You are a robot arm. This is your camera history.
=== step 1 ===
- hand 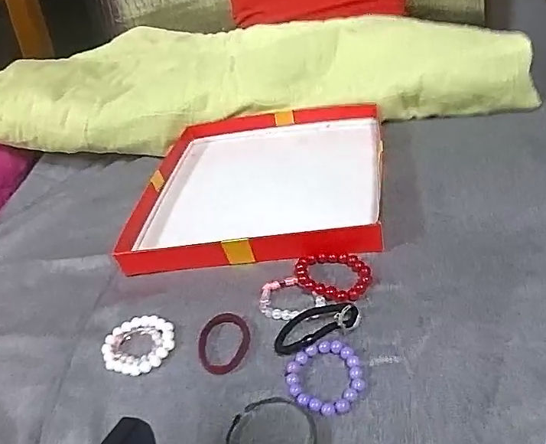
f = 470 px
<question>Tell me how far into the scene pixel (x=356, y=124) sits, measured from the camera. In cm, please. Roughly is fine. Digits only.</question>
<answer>60</answer>
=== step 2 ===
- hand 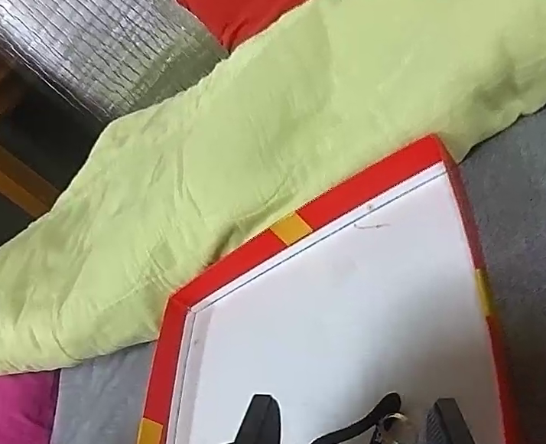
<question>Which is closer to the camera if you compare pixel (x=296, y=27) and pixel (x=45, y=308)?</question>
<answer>pixel (x=296, y=27)</answer>
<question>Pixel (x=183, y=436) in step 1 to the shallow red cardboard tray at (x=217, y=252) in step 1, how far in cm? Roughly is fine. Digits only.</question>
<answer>17</answer>
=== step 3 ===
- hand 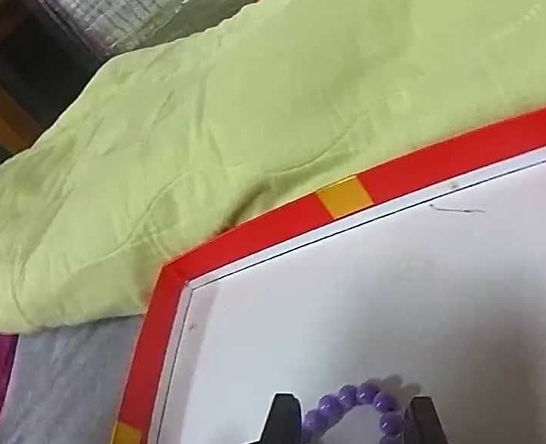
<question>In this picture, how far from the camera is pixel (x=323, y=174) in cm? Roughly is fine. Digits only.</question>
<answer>26</answer>
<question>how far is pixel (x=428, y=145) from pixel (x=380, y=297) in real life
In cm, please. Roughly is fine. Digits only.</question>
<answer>8</answer>
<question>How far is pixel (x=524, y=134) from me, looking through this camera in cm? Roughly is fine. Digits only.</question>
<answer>20</answer>
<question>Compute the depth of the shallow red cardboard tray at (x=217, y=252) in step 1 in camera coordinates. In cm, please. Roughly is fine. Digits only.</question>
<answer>42</answer>
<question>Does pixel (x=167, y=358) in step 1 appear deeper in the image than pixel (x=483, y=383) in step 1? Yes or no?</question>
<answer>yes</answer>
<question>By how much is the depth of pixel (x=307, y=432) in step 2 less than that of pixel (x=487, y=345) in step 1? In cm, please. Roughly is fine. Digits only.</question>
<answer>6</answer>
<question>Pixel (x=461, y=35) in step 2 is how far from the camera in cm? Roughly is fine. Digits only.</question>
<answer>25</answer>
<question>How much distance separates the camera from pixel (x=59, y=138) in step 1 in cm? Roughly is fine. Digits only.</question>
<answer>65</answer>
